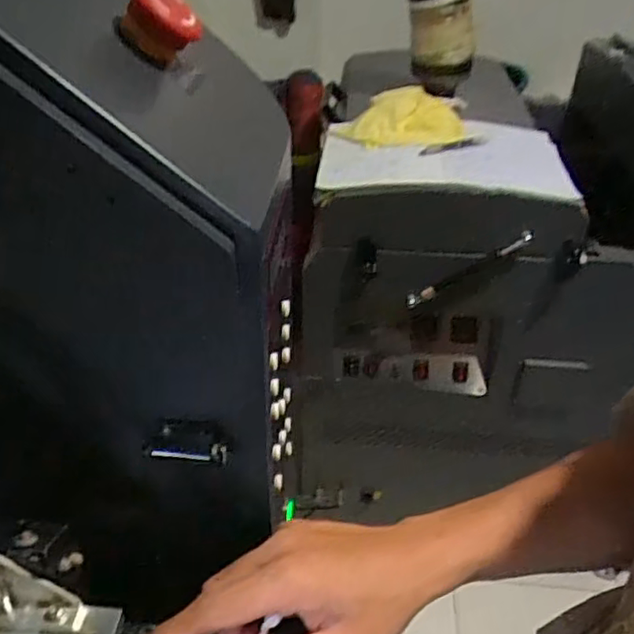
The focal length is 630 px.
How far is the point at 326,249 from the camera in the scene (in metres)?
1.093

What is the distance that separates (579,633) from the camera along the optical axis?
459 mm

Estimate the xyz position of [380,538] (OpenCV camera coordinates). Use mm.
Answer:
(39, 137, 391)

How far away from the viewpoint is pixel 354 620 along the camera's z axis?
0.348m

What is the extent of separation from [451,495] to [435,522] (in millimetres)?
1122

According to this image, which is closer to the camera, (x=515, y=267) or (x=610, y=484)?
(x=610, y=484)

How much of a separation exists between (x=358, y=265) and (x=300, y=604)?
83.2 cm

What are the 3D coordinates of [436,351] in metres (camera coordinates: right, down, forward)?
(0.238, 0.068, 1.253)

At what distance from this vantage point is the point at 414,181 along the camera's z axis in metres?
1.072

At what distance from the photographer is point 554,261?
1.063 metres

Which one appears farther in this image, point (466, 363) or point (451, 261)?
point (466, 363)

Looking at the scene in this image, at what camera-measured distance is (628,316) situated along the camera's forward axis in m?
1.145

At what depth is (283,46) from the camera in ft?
7.609

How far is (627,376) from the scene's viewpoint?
1.211 m

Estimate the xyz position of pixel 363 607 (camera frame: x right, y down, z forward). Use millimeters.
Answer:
(26, 162, 351)

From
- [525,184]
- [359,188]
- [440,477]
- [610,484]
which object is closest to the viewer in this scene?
[610,484]

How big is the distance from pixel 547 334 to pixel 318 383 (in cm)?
44.6

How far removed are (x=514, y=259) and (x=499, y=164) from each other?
0.204 meters

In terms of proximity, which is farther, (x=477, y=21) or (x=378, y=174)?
(x=477, y=21)

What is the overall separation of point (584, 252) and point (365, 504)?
0.766 metres

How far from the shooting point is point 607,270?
1088mm

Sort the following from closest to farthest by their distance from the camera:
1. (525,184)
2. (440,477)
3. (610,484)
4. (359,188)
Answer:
(610,484) < (359,188) < (525,184) < (440,477)

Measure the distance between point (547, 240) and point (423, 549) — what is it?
781 millimetres
